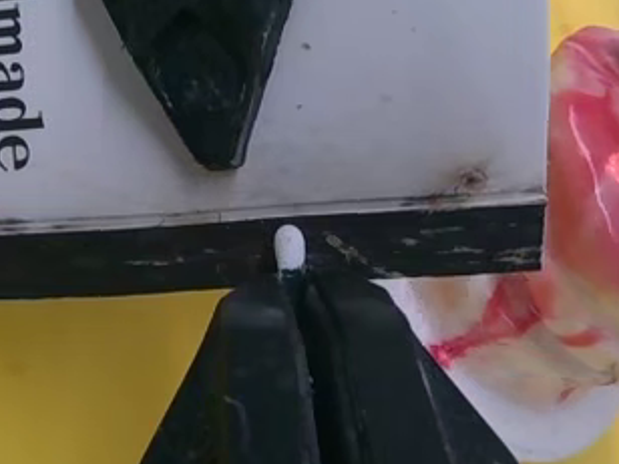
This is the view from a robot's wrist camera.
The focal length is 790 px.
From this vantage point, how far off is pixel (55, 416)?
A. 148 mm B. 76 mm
A
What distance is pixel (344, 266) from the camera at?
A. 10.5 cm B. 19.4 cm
A
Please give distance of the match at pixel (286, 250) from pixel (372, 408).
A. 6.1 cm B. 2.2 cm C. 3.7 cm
C
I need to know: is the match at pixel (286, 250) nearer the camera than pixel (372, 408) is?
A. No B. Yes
A
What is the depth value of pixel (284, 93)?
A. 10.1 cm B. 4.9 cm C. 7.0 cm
A
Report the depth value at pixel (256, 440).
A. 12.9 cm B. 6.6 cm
B
